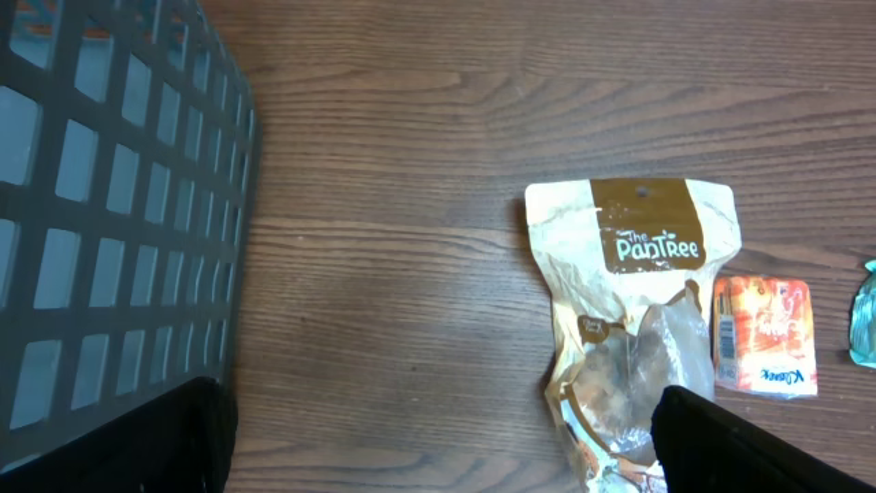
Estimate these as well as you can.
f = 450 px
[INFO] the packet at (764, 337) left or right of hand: Right
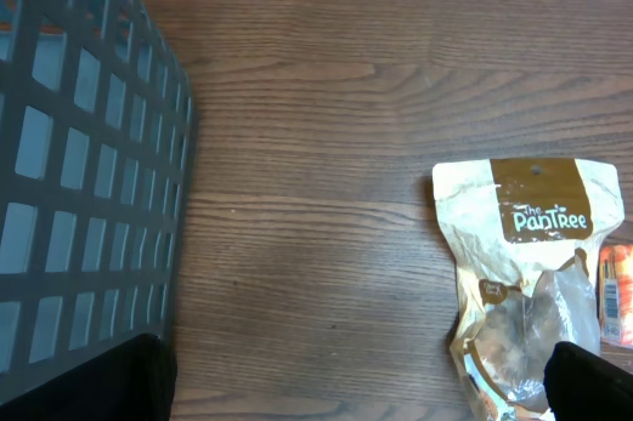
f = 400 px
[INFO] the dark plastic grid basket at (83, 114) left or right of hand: Left
